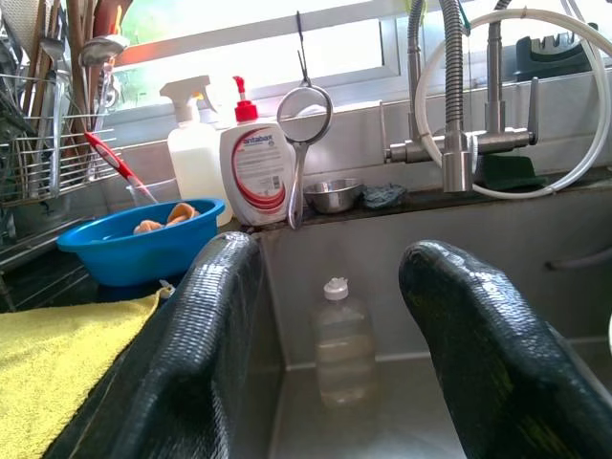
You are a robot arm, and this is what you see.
Could you tell me the width of the smaller steel bowl @ 335,196?
1) 11.6 cm 2) 7.3 cm 3) 18.3 cm
2
What depth does the camera see the smaller steel bowl @ 335,196 at?
1) 32.3 cm 2) 76.3 cm 3) 21.0 cm 4) 49.6 cm
4
